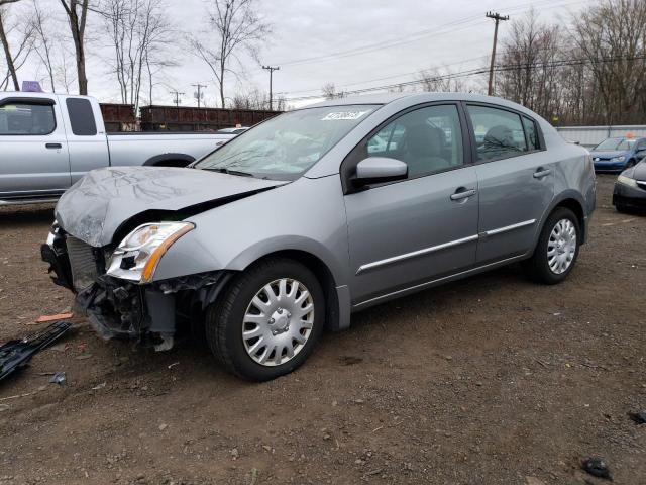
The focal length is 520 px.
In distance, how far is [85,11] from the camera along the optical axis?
56.6 ft

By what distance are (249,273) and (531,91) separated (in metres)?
49.7

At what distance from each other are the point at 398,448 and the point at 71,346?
236cm

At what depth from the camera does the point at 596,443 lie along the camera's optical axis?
248 cm

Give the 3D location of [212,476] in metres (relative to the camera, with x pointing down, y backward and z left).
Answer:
(1.00, -2.26, 0.48)

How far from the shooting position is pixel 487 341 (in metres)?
3.63

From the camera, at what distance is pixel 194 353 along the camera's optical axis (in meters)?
3.44

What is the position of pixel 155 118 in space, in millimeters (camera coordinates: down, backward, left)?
(-4220, -17906, 5701)

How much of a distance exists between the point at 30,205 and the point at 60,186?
3044 mm

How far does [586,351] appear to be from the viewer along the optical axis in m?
3.46

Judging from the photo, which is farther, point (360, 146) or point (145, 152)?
point (145, 152)

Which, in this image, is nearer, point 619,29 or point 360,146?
point 360,146

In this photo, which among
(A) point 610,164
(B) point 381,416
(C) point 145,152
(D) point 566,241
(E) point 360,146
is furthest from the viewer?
(A) point 610,164

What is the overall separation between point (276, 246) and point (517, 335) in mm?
1941

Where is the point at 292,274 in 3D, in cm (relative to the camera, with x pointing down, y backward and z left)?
(18, -298, 17)

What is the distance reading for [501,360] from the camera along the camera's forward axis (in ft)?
10.9

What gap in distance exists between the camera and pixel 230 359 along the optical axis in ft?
9.30

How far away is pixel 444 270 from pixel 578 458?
66.3 inches

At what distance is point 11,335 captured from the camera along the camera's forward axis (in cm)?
374

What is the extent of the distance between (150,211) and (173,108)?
1676 cm

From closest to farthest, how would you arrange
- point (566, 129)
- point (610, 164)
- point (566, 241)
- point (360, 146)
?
point (360, 146), point (566, 241), point (610, 164), point (566, 129)

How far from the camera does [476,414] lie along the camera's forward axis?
271 cm

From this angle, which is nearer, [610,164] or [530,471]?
[530,471]
